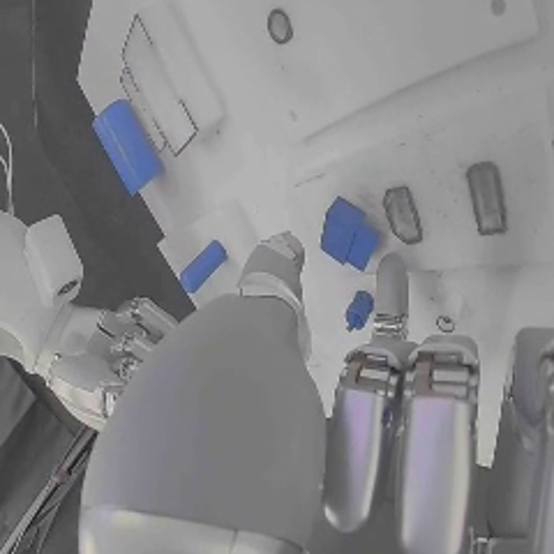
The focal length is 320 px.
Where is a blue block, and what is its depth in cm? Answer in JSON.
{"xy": [116, 128], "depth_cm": 20.9}
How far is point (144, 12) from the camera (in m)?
0.14
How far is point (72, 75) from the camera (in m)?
0.27
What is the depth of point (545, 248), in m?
0.10
